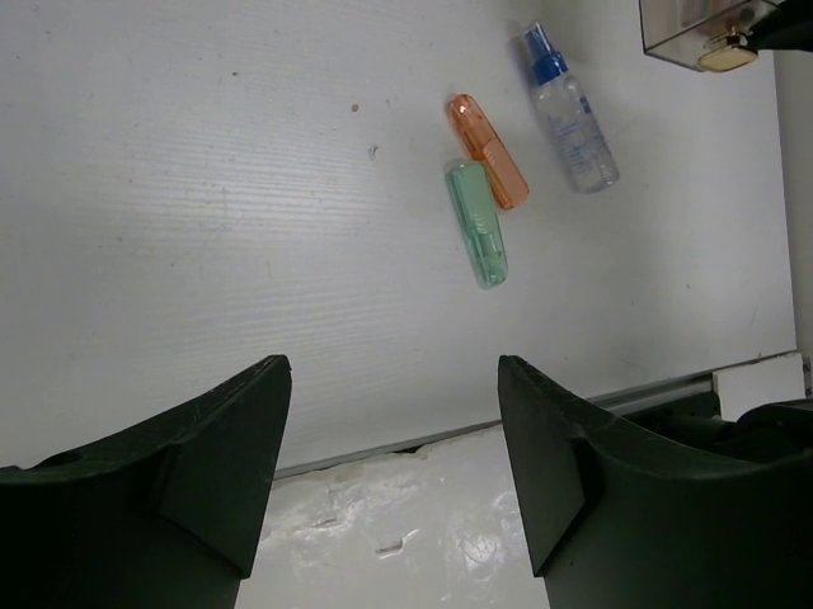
> Determine the vector, in centimeters, from the camera's origin to the bottle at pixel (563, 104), with components along x right, y down, z forward.
11.4, -15.4, 36.7
